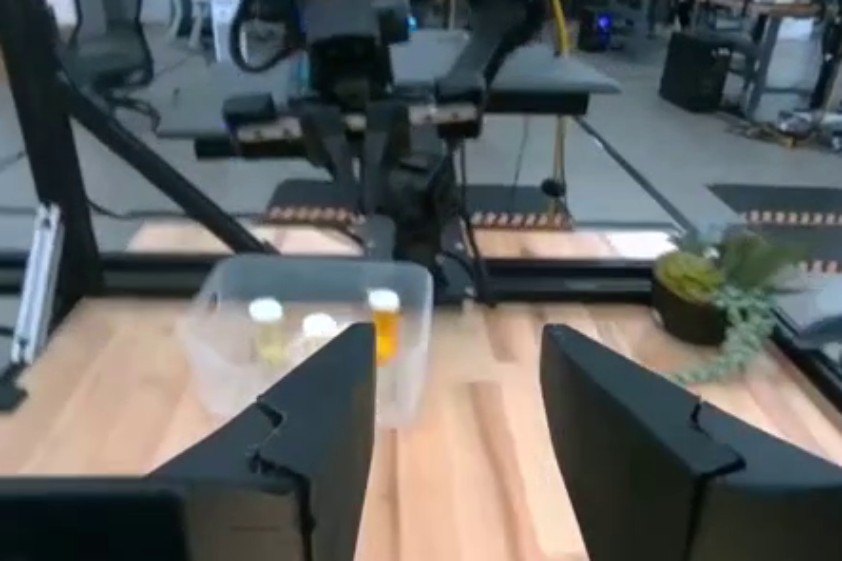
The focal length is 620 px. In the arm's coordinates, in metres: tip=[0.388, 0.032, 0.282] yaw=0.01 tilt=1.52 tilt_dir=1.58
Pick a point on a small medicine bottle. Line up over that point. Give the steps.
Small medicine bottle: pixel (384, 301)
Going straight down, the gripper lands: below the picture
Offset right in the picture ≈ -0.025 m
Offset up in the picture ≈ 0.390 m
Picture right, in the arm's axes = (cos(yaw), sin(yaw)) = (cos(0.01), sin(0.01)) = (1.000, 0.010)
Picture up, in the arm's axes = (-sin(yaw), cos(yaw)) = (-0.010, 1.000)
Move = offset right · picture right + offset up · picture up = -0.025 · (1.000, 0.010) + 0.390 · (-0.010, 1.000) = (-0.029, 0.390) m
New position = tip + move = (0.388, 0.032) + (-0.029, 0.390) = (0.359, 0.422) m
Distance to move = √((-0.029)² + 0.390²) = 0.391 m
Lined up before moving (within 0.02 m)? 0.391 ≥ 0.02, so no
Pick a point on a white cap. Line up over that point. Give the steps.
White cap: pixel (267, 307)
Going straight down, the gripper lands: below the picture
Offset right in the picture ≈ -0.127 m
Offset up in the picture ≈ 0.375 m
Picture right, in the arm's axes = (cos(yaw), sin(yaw)) = (cos(0.01), sin(0.01)) = (1.000, 0.010)
Picture up, in the arm's axes = (-sin(yaw), cos(yaw)) = (-0.010, 1.000)
Move = offset right · picture right + offset up · picture up = -0.127 · (1.000, 0.010) + 0.375 · (-0.010, 1.000) = (-0.131, 0.374) m
New position = tip + move = (0.388, 0.032) + (-0.131, 0.374) = (0.257, 0.406) m
Distance to move = √((-0.131)² + 0.374²) = 0.396 m
Lined up before moving (within 0.02 m)? 0.396 ≥ 0.02, so no
